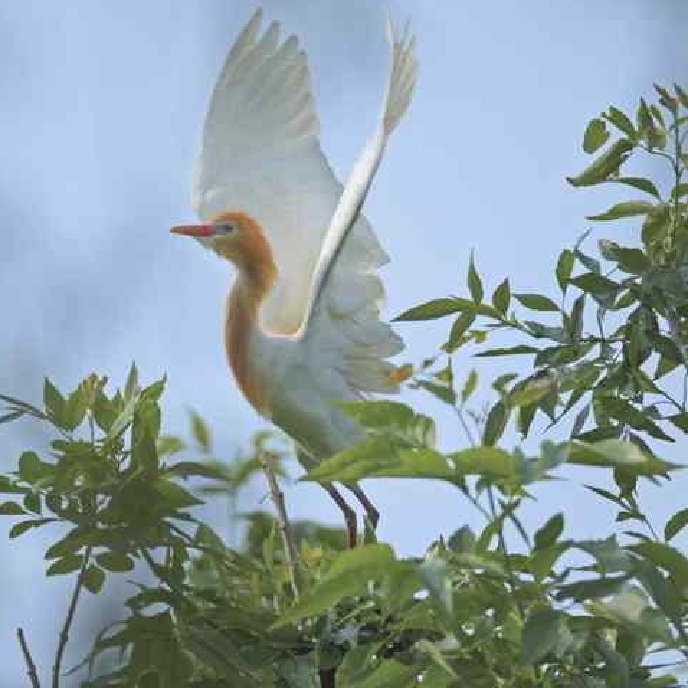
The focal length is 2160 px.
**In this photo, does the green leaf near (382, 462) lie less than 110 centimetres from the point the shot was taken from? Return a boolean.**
false

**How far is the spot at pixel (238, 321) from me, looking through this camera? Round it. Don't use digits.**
three hundred sixty-four centimetres

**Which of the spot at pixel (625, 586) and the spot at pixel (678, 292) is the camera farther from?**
the spot at pixel (678, 292)

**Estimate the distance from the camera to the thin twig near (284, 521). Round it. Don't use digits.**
two hundred sixty-seven centimetres

